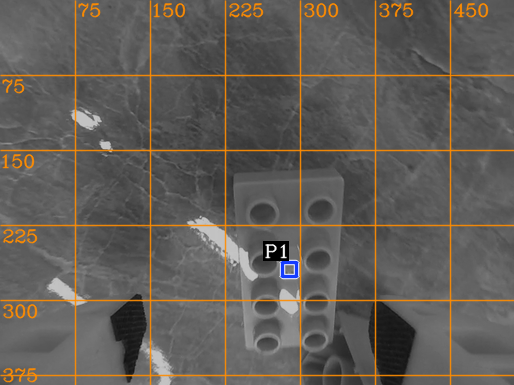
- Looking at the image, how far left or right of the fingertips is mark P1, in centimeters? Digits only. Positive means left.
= -1.0
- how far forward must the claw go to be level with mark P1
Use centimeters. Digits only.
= 1.0
